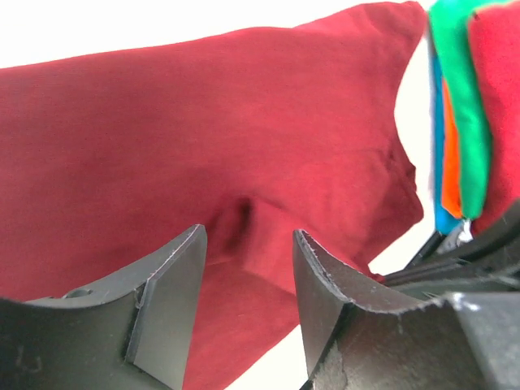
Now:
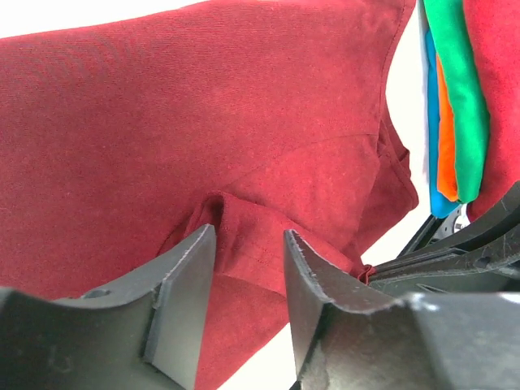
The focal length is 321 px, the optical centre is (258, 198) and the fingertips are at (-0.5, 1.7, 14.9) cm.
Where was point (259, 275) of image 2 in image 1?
[278, 275]
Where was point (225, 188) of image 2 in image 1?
[250, 193]
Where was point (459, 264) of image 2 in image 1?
[463, 273]
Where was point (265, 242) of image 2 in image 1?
[284, 244]
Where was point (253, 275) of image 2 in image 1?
[272, 274]
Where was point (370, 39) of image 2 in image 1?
[383, 63]
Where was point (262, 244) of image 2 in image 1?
[282, 246]
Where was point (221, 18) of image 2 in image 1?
[255, 42]
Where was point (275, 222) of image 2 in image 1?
[295, 226]
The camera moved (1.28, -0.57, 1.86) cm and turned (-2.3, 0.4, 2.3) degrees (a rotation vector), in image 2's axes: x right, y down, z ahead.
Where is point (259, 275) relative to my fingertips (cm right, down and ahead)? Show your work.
Same point in image 1: (278, 275)
Lens distortion: small
With the camera's turn undone = (278, 275) rotated by (2.3, -0.4, -2.3) degrees = (278, 261)
Parallax in x = 278 − 259 = 19 px
Pixels from centre = 278 − 258 = 20 px
Depth = (focal length × move right − pixels from centre × move ahead) ÷ parallax = (321 × 1.28 − 20 × 1.86) ÷ 19 = (410.88 − 37.2) ÷ 19 = 373.68 ÷ 19 = 19.7 cm
Right of the camera = (x − centre x) × depth ÷ focal length = (259 − 258) × 19.7 ÷ 321 = 0.1 cm
Down from the camera = (y − centre y) × depth ÷ focal length = (275 − 198) × 19.7 ÷ 321 = 4.7 cm
From the fingertips = (right, down, depth) − fingertips = (0.1, 4.7, 19.7) − (-0.5, 1.7, 14.9) = (0.6, 3.0, 4.8) cm
Is that point where the fingertips would close? no
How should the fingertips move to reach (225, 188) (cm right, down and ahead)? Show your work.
Same point in image 1: (250, 193)
Lens distortion: small
With the camera's turn undone = (250, 193) rotated by (2.3, -0.4, -2.3) degrees = (247, 180)
Parallax in x = 247 − 225 = 22 px
Pixels from centre = 247 − 258 = -11 px
Depth = (focal length × move right − pixels from centre × move ahead) ÷ parallax = (321 × 1.28 − (-11) × 1.86) ÷ 22 = (410.88 − (-20.46)) ÷ 22 = 431.34 ÷ 22 = 19.6 cm
Right of the camera = (x − centre x) × depth ÷ focal length = (225 − 258) × 19.6 ÷ 321 = -2.0 cm
Down from the camera = (y − centre y) × depth ÷ focal length = (188 − 198) × 19.6 ÷ 321 = -0.6 cm
From the fingertips = (right, down, depth) − fingertips = (-2.0, -0.6, 19.6) − (-0.5, 1.7, 14.9) = (-1.5, -2.3, 4.7) cm
Is that point where the fingertips would close? no
